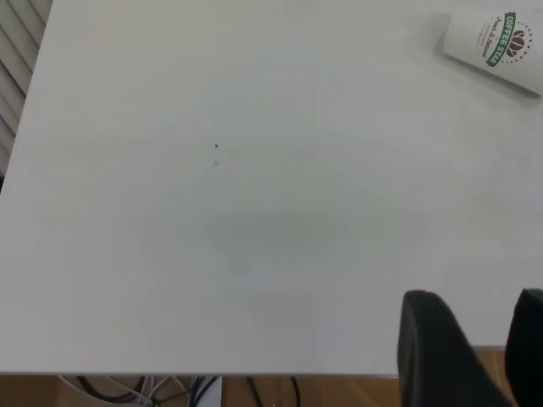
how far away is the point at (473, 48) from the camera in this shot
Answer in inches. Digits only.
22.6
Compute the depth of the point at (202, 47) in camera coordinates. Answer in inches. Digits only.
25.2
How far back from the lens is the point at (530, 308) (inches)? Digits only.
4.7
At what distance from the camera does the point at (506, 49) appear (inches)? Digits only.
21.4
